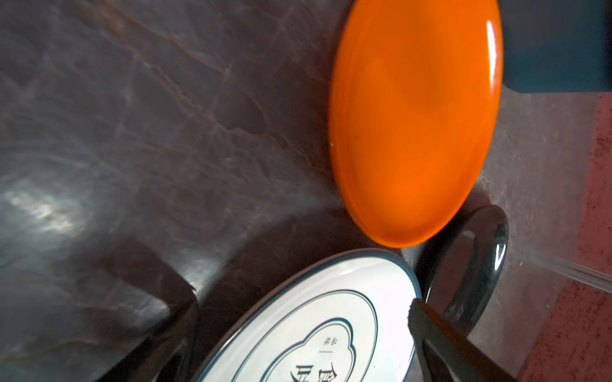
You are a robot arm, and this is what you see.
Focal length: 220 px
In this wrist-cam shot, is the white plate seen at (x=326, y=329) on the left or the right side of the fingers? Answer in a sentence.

Horizontally, the white plate seen at (x=326, y=329) is offset from the gripper to the right.

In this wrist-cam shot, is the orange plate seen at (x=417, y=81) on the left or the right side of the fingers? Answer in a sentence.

Horizontally, the orange plate seen at (x=417, y=81) is offset from the gripper to the right.

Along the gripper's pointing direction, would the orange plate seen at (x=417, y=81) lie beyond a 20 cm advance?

Nope

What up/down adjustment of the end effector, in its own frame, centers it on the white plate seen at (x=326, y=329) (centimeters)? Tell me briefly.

Shift 4.0 cm down.

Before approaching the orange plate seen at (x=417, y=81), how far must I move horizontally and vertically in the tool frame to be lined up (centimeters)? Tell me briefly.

Go 6.7 cm to the right and 8.4 cm up.

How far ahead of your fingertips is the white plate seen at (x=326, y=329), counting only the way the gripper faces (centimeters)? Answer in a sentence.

Along the tool axis, the white plate seen at (x=326, y=329) sits beyond the tool tip by 1.8 cm.

